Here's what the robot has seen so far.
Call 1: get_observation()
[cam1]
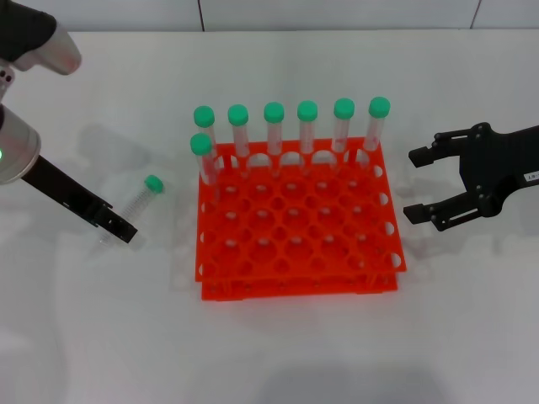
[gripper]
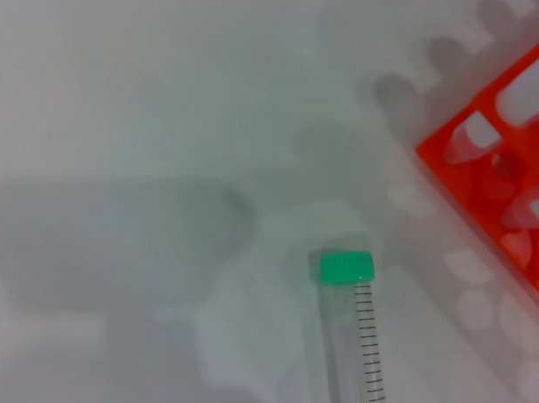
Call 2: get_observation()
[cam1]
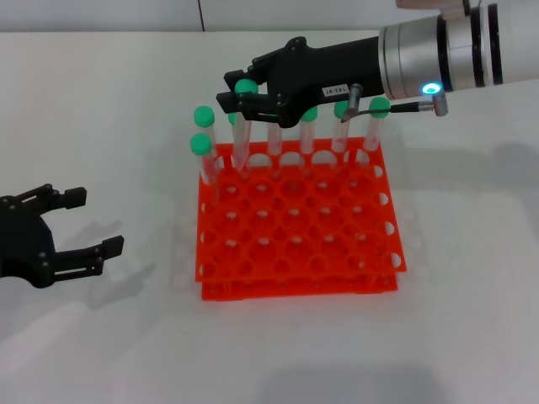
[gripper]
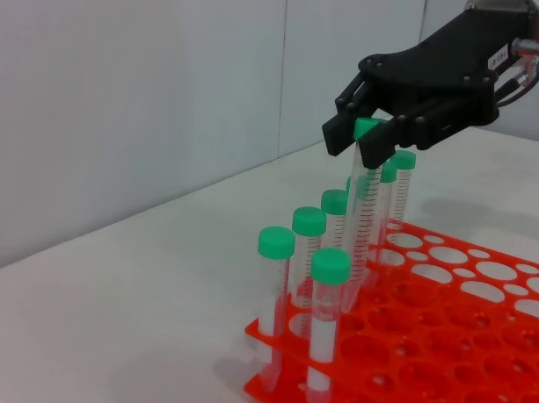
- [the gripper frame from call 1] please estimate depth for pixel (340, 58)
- Approximately 25.0 centimeters.
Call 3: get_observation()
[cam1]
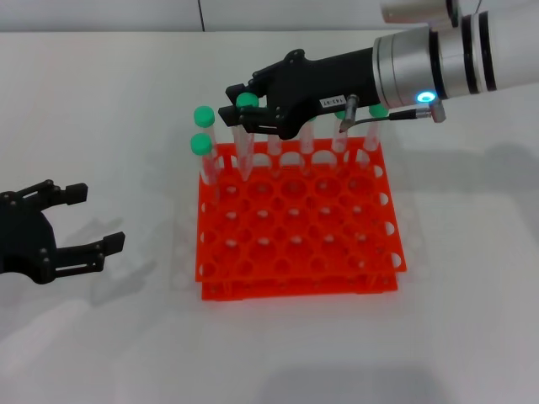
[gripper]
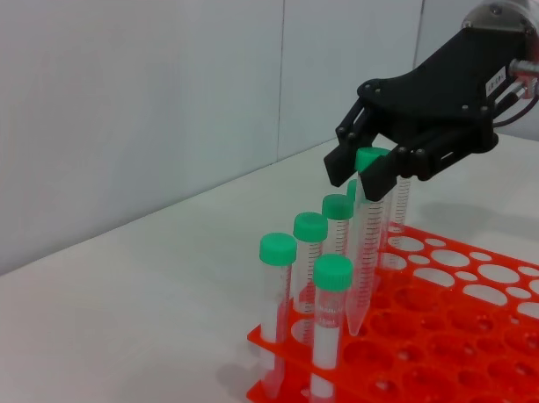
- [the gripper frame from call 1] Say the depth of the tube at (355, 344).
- Looks like 21.5 centimeters.
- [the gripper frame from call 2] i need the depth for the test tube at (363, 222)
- Depth: 34.0 centimeters.
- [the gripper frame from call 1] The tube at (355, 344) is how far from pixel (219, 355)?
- Roughly 5.5 centimeters in a straight line.
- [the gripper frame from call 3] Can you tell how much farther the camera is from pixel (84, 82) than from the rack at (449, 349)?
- The gap is 15.7 centimeters.
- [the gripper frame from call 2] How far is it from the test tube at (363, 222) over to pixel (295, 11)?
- My estimate is 42.4 centimeters.
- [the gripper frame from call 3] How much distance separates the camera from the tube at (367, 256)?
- 34.8 centimeters from the camera.
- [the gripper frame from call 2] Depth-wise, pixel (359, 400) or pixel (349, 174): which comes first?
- Pixel (359, 400), by the look of it.
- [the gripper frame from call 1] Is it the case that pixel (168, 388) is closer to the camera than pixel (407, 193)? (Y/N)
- Y
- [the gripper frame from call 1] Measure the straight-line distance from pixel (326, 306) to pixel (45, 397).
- Best guess: 10.9 centimeters.
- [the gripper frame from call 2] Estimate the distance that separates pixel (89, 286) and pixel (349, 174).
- It comes to 38.0 centimeters.
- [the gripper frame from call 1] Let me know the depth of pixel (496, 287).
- Depth: 23.3 centimeters.
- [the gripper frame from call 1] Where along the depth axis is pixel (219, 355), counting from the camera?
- It's 20.4 centimeters away.
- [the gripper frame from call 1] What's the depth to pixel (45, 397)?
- I'd estimate 18.9 centimeters.
